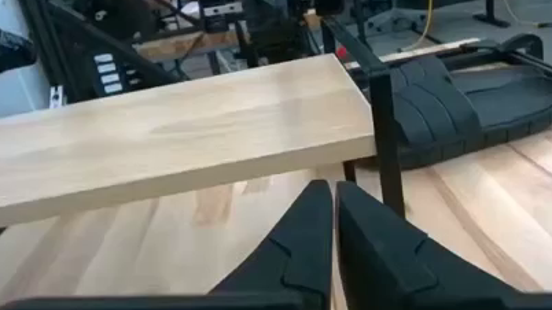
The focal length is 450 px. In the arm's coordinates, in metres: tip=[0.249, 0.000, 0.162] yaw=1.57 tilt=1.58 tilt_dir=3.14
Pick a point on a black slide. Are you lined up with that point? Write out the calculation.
Black slide: pixel (464, 111)
Going straight down, the gripper lands: below the image
Offset right in the image ≈ 0.148 m
Offset up in the image ≈ 0.361 m
Image right, in the arm's axes = (cos(yaw), sin(yaw)) = (cos(1.57), sin(1.57)) = (0.001, 1.000)
Image up, in the arm's axes = (-sin(yaw), cos(yaw)) = (-1.000, 0.001)
Move = offset right · image right + offset up · image up = 0.148 · (0.001, 1.000) + 0.361 · (-1.000, 0.001) = (-0.361, 0.148) m
New position = tip + move = (0.249, 0.000) + (-0.361, 0.148) = (-0.112, 0.148) m
Distance to move = √((-0.361)² + 0.148²) = 0.390 m
Lined up (within 0.02 m)? 0.390 ≥ 0.02, so no
